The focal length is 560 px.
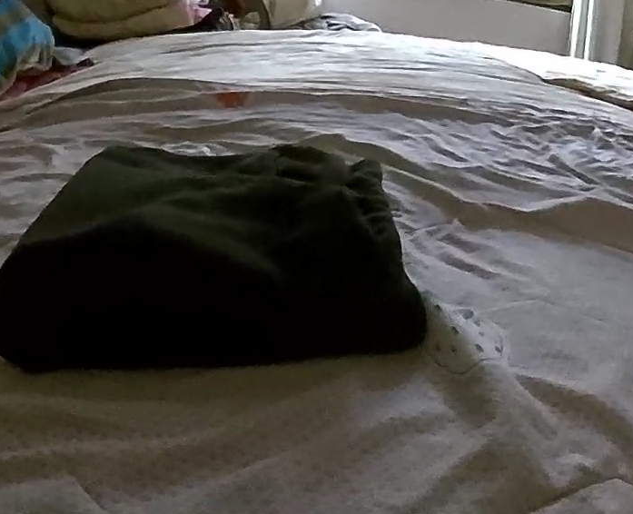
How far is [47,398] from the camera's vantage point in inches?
8.34

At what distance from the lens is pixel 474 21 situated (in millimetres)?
2714

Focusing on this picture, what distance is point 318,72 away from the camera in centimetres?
99.5

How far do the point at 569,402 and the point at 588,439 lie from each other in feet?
0.07

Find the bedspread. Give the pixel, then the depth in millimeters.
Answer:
(380,501), 171 millimeters

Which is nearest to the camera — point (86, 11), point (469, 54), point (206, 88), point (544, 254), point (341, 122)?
point (544, 254)

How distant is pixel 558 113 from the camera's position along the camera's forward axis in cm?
75.0

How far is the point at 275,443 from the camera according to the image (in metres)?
0.20

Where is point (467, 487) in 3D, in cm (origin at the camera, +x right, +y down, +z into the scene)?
(5.3, 7.7, 17.6)

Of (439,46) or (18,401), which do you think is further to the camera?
(439,46)

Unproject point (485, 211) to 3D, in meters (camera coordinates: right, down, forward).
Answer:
(0.127, -0.038, 0.410)

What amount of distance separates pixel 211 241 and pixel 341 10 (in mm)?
2784

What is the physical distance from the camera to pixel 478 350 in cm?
22.7

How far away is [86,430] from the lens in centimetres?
19.9

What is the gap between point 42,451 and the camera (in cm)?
18.3

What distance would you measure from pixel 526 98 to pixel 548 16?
2257mm

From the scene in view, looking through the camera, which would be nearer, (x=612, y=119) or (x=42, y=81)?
(x=612, y=119)

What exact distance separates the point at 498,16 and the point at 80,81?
237.8 cm
